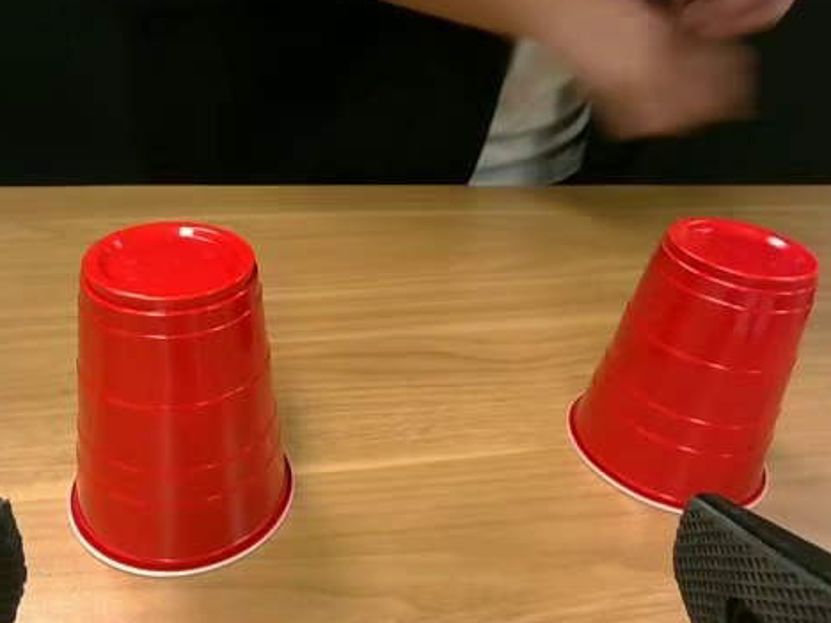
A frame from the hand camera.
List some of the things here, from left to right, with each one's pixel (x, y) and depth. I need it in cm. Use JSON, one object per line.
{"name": "red plastic cup", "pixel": [182, 465], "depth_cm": 25.1}
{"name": "red plastic cup", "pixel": [684, 400], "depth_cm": 29.8}

